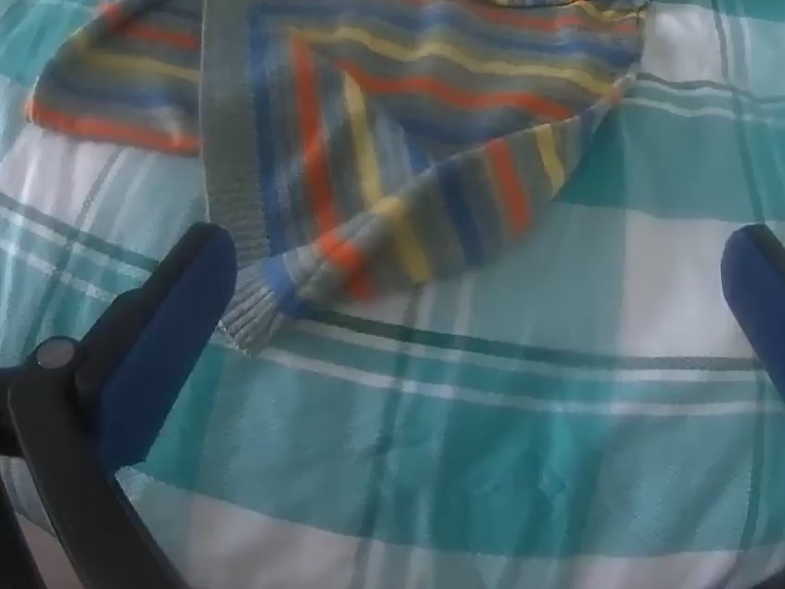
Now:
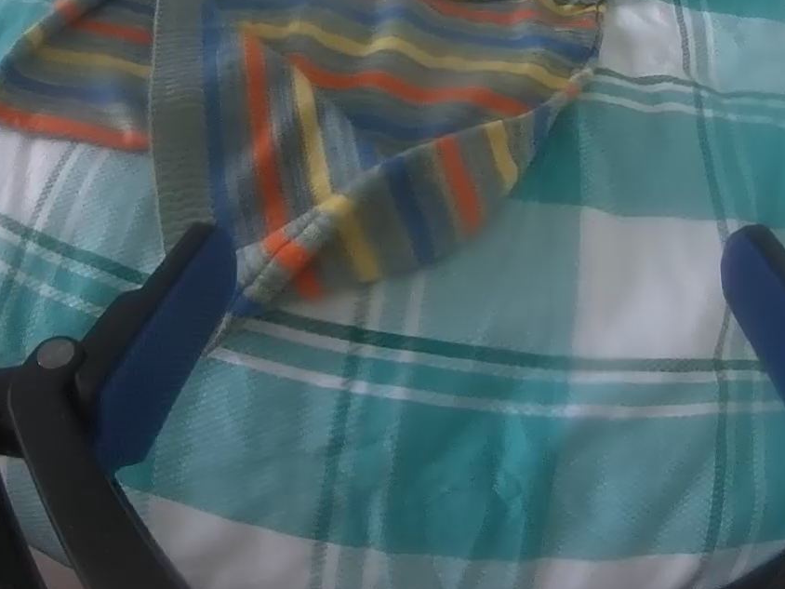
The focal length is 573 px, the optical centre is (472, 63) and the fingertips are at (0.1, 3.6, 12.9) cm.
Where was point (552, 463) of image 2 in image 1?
[595, 461]
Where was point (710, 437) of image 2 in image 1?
[747, 436]
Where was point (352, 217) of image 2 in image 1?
[404, 219]
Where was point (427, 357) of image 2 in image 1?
[475, 357]
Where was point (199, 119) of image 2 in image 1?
[249, 123]
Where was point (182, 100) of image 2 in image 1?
[232, 104]
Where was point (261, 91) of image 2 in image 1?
[311, 96]
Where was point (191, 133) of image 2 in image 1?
[240, 137]
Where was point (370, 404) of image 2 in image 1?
[419, 404]
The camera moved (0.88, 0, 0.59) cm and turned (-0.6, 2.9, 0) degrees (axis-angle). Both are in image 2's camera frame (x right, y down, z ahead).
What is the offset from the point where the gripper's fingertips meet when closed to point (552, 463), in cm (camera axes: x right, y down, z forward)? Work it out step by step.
Same point in image 1: (595, 461)
Lens distortion: too large to triangulate
Estimated depth ~ 19.0 cm
Right of the camera ~ 3.2 cm
Down from the camera ~ 16.3 cm
Offset = (right, down, depth) - fingertips = (3.2, 16.3, 19.0) - (0.1, 3.6, 12.9) = (3.1, 12.7, 6.1) cm
Would the fingertips close on that exact spot? no
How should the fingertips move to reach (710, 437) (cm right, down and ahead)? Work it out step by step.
Same point in image 1: (747, 436)
Lens distortion: too large to triangulate
Estimated depth ~ 19.7 cm
Right of the camera ~ 10.5 cm
Down from the camera ~ 16.5 cm
Offset = (right, down, depth) - fingertips = (10.5, 16.5, 19.7) - (0.1, 3.6, 12.9) = (10.4, 12.9, 6.8) cm
Would the fingertips close on that exact spot? no
